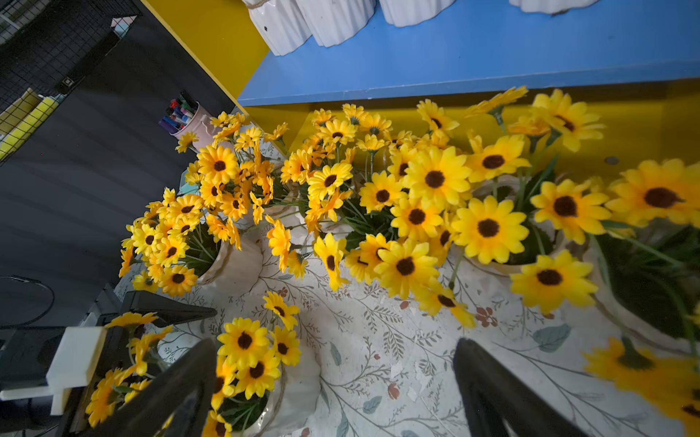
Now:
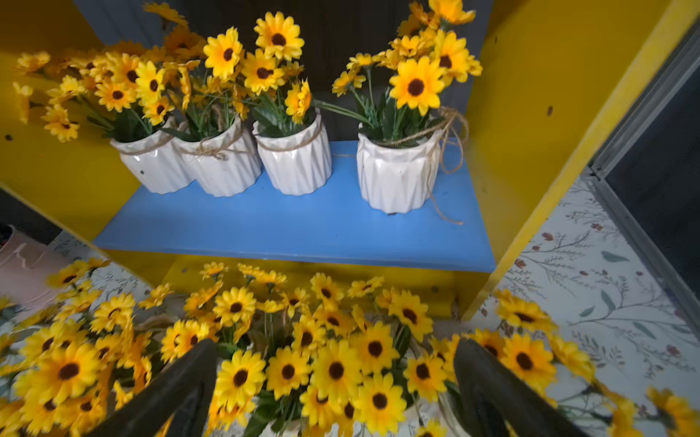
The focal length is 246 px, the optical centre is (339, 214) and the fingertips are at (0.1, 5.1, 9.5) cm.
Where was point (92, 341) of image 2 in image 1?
[233, 153]
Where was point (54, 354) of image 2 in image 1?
[210, 150]
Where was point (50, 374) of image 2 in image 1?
[210, 164]
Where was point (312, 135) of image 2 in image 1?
out of view
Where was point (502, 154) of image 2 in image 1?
out of view
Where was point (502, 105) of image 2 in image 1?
out of view
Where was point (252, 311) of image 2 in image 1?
[352, 139]
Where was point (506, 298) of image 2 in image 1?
out of view
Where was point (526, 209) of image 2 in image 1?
out of view
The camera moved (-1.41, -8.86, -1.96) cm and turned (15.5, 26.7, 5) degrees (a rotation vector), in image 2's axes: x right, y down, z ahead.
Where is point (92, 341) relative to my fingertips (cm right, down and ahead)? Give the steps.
Same point in image 1: (233, 153)
Lens distortion: small, but non-square pixels can throw off triangulation
Depth ≈ 21.6 cm
Right of the camera ≈ -21.7 cm
Down from the camera ≈ 10.5 cm
Offset = (right, down, depth) - fingertips = (-21.7, 10.5, 21.6) - (0.1, 5.1, 9.5) = (-21.8, 5.4, 12.1) cm
If I closed now, would that point be between the fingertips? no
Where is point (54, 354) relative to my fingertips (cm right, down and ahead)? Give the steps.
Same point in image 1: (210, 150)
Lens distortion: small, but non-square pixels can throw off triangulation
Depth ≈ 19.4 cm
Right of the camera ≈ -22.5 cm
Down from the camera ≈ 10.4 cm
Offset = (right, down, depth) - fingertips = (-22.5, 10.4, 19.4) - (0.1, 5.1, 9.5) = (-22.6, 5.3, 9.9) cm
If I closed now, would that point be between the fingertips? no
